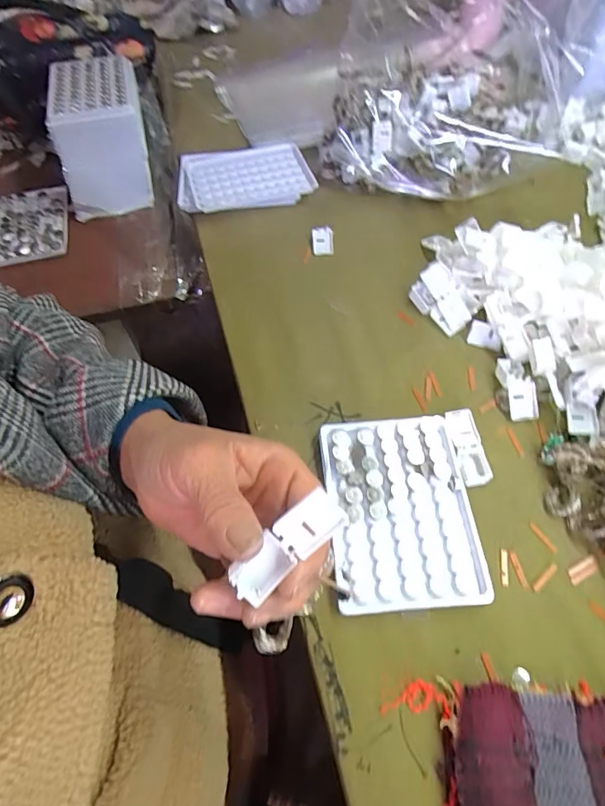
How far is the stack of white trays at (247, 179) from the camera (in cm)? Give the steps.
Edges: (177, 188), (313, 173)
True size ≈ 15.2 cm
Size in the image = √((313 − 177)² + (188 − 173)²) = 137 px
Focal length ≈ 480 px
Depth = focal length × true size ÷ size in the image = 480 × 15.2 ÷ 137 = 53.3 cm
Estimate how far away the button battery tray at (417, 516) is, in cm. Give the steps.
Edges: (394, 418), (417, 609)
True size ≈ 13.1 cm
Size in the image = √((417 − 394)² + (609 − 418)²) = 192 px
Depth = focal length × true size ÷ size in the image = 480 × 13.1 ÷ 192 = 32.8 cm
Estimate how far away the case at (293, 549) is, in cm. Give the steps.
Edges: (235, 595), (335, 501)
True size ≈ 5.8 cm
Size in the image = √((335 − 235)² + (595 − 501)²) = 137 px
Depth = focal length × true size ÷ size in the image = 480 × 5.8 ÷ 137 = 20.3 cm
